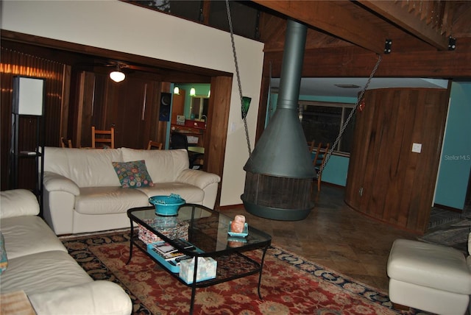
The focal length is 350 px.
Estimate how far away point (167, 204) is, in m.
3.027
